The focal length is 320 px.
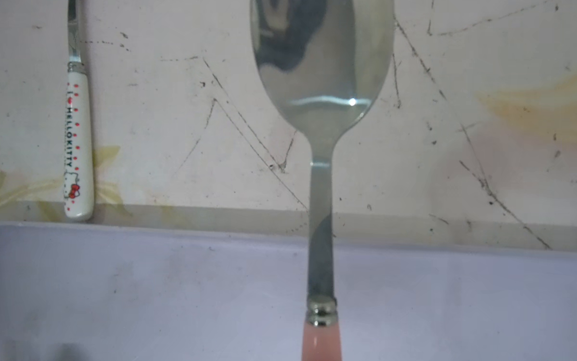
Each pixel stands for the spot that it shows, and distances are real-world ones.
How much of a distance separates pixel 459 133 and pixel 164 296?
0.188 metres

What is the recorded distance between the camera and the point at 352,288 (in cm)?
17.0

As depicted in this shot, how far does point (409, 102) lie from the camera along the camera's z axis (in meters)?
0.172

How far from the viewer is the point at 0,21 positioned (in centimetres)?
23.3

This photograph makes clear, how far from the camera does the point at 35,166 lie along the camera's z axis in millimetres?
222

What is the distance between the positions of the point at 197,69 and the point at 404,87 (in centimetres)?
12.0

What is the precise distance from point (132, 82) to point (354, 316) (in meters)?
0.184

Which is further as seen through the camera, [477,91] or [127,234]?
[127,234]

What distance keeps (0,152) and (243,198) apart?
0.165 meters

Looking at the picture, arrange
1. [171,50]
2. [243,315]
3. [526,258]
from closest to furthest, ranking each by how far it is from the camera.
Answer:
[526,258] < [243,315] < [171,50]

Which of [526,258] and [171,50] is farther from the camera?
[171,50]

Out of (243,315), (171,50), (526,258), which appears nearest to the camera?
(526,258)

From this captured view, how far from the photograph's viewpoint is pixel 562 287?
147 millimetres

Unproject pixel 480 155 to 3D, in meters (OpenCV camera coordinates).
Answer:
(0.102, -0.012, 0.163)

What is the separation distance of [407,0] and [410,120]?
0.197 feet

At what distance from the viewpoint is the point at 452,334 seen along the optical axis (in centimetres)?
15.8

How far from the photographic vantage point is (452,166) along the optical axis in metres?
0.166

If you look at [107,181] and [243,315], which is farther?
[107,181]

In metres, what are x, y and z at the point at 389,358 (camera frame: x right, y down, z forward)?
(0.055, 0.090, 0.164)

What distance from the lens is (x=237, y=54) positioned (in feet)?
0.643

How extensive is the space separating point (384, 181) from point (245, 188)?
0.079 m

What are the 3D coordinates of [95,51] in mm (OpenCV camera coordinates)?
(-117, -73, 217)

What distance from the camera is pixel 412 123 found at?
0.171 metres
